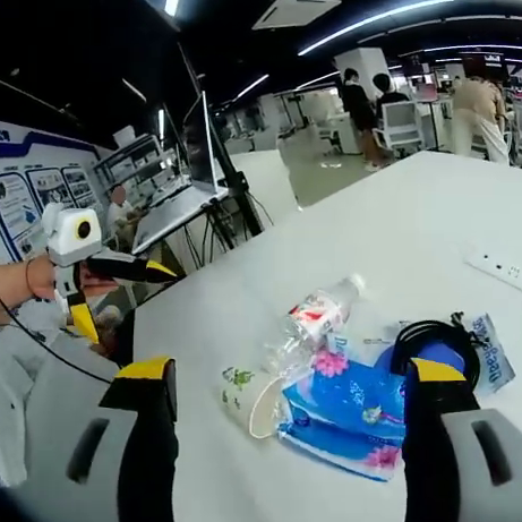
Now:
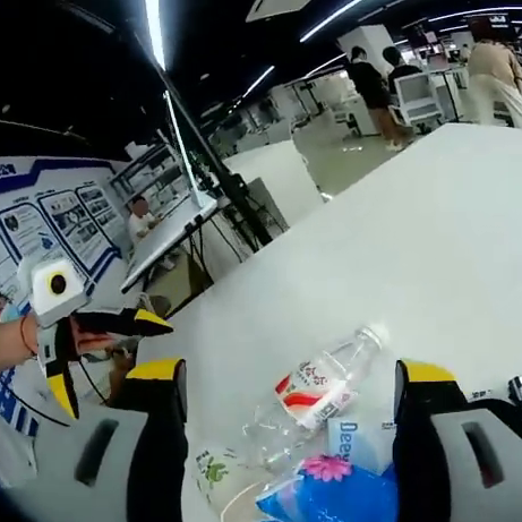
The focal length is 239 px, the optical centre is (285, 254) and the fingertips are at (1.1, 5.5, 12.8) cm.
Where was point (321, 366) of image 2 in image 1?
[320, 296]
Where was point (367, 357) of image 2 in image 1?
[350, 298]
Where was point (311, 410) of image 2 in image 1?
[317, 323]
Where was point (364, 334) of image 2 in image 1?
[349, 281]
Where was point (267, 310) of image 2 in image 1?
[267, 276]
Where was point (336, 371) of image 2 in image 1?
[331, 300]
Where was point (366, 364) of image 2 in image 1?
[349, 303]
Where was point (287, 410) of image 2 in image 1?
[298, 325]
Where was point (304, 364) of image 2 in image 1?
[308, 296]
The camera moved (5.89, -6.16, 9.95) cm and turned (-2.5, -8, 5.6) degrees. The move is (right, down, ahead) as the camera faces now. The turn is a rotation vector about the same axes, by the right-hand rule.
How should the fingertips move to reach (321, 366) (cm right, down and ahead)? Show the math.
Match in image 1: (320, 296)
Lens distortion: too large to triangulate
Estimated depth ≈ 18.4 cm
Right of the camera ≈ 3.0 cm
Down from the camera ≈ 9.4 cm
From the fingertips = (right, down, depth) - fingertips = (3.0, 9.4, 18.4) - (1.1, 5.5, 12.8) = (1.9, 3.9, 5.6) cm
If I closed now, would that point be between the fingertips? no
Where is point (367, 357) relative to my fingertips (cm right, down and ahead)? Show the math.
Match in image 1: (350, 298)
Lens distortion: too large to triangulate
Estimated depth ≈ 18.7 cm
Right of the camera ≈ 7.1 cm
Down from the camera ≈ 9.0 cm
From the fingertips = (right, down, depth) - fingertips = (7.1, 9.0, 18.7) - (1.1, 5.5, 12.8) = (6.0, 3.5, 5.9) cm
If I closed now, would that point be between the fingertips? no
